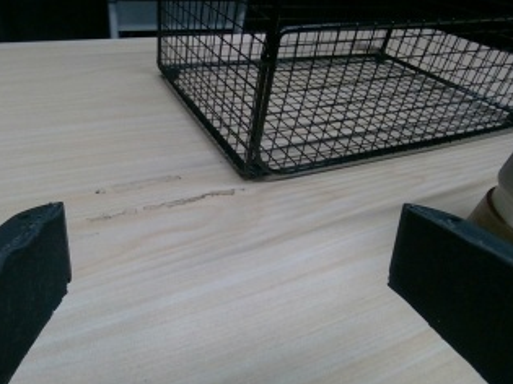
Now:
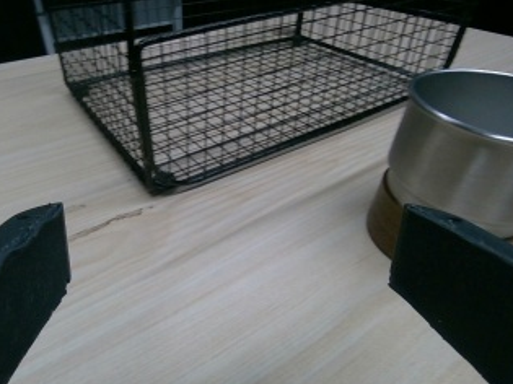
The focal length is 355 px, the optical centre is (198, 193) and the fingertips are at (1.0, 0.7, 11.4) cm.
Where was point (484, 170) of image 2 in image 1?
out of view
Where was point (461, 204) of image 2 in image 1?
out of view
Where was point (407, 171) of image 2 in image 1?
out of view
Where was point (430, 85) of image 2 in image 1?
out of view
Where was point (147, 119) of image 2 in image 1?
[264, 105]
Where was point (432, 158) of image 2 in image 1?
out of view
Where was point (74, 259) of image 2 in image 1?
[171, 224]
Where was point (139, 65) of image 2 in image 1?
[274, 51]
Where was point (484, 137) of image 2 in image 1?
out of view
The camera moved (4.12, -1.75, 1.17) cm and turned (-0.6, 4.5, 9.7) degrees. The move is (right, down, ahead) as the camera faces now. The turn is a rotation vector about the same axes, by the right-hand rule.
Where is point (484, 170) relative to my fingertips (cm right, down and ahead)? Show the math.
Same point in image 1: out of view, so can't triangulate
Depth ≈ 13.6 cm
Right of the camera = (x − centre x) × depth / focal length = (484 − 198) × 13.6 / 355 = 11.0 cm
Down from the camera = (y − centre y) × depth / focal length = (170 − 193) × 13.6 / 355 = -0.9 cm
Offset = (right, down, depth) − fingertips = (11.0, -0.9, 13.6) − (1.0, 0.7, 11.4) = (10.0, -1.6, 2.2) cm
Is that point where the fingertips would close? no
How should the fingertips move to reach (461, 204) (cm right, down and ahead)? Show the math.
Same point in image 1: out of view, so can't triangulate
Depth ≈ 14.9 cm
Right of the camera ≈ 11.2 cm
Down from the camera ≈ 0.4 cm
Offset = (right, down, depth) − fingertips = (11.2, 0.4, 14.9) − (1.0, 0.7, 11.4) = (10.2, -0.3, 3.5) cm
Is that point where the fingertips would close? no
